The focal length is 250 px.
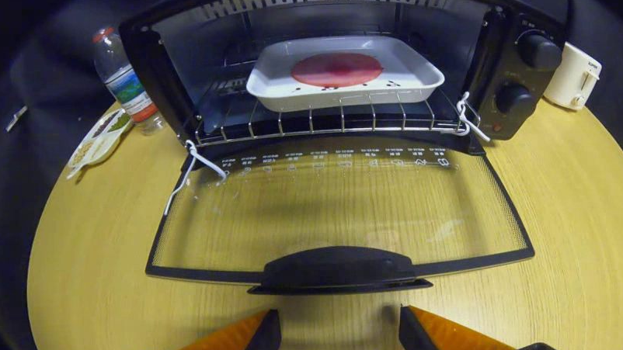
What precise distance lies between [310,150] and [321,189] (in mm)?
56

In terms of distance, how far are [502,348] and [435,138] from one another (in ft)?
0.692

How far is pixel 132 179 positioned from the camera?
0.256m

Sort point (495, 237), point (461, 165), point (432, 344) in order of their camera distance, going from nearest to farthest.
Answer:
1. point (432, 344)
2. point (495, 237)
3. point (461, 165)

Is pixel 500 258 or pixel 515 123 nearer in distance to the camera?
pixel 500 258

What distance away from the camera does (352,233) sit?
0.173 m

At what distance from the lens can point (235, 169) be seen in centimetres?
23.5

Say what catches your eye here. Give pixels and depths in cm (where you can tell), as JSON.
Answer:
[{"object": "flat packet", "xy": [99, 140]}, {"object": "black handle", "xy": [339, 269], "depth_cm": 15.4}, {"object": "wire rack", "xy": [332, 123]}, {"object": "wooden worktop", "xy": [582, 233]}, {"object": "water bottle", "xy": [127, 81]}, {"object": "white mug", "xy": [574, 77]}]

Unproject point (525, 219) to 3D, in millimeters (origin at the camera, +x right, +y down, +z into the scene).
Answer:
(187, 38, 157)

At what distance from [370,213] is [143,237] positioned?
21.1 centimetres

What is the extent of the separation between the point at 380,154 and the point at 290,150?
0.087 meters

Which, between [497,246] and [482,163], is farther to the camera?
[482,163]

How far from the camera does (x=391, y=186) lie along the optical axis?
199 mm

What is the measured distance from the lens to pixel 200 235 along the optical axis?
0.187m

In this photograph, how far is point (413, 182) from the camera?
7.84 inches

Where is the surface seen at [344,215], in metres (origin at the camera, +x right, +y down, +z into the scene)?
(0.025, 0.035, 0.185)

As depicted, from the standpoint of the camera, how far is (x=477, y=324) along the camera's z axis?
0.108m

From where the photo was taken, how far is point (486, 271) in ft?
0.442
